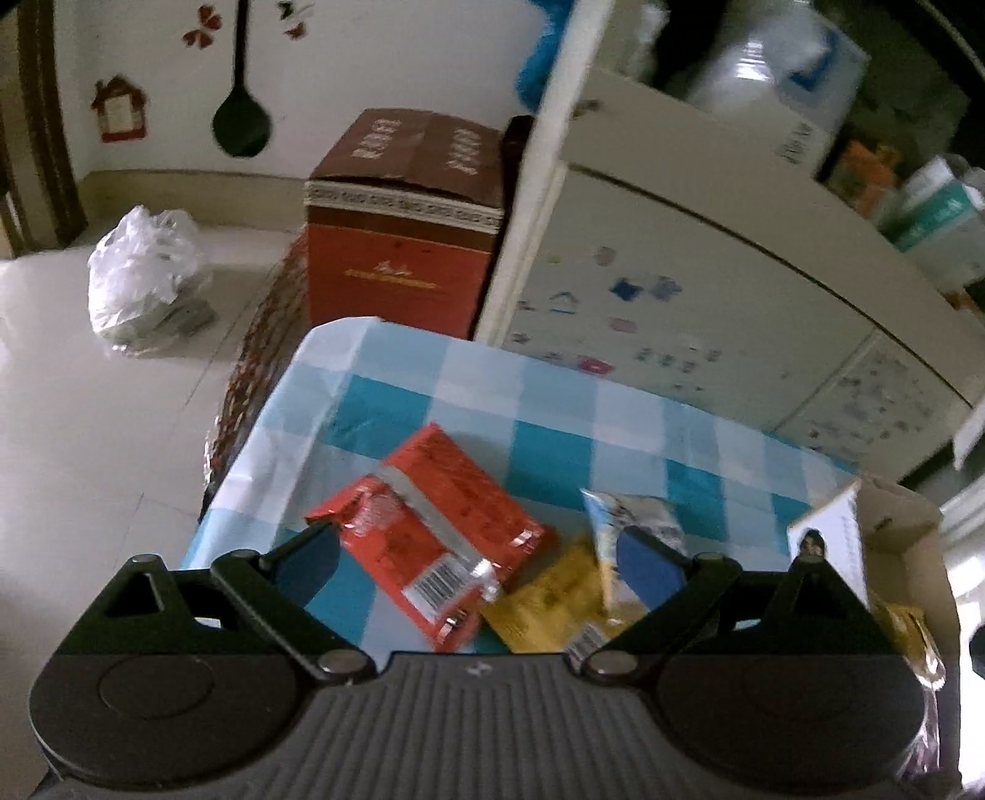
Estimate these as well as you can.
Q: Does the box at <405, 201> lie closer to the camera than the red snack packet at <439, 537>, or farther from it?
A: farther
Q: Is the width of the red snack packet at <439, 537> larger than 5 cm? Return a boolean.
A: true
Q: In camera terms, the target is the plastic bag at <148, 279>: what left/right, up/down and forward/back move should the red snack packet at <439, 537> make to get there?
A: 43.4 cm left, 25.2 cm up, 27.3 cm forward
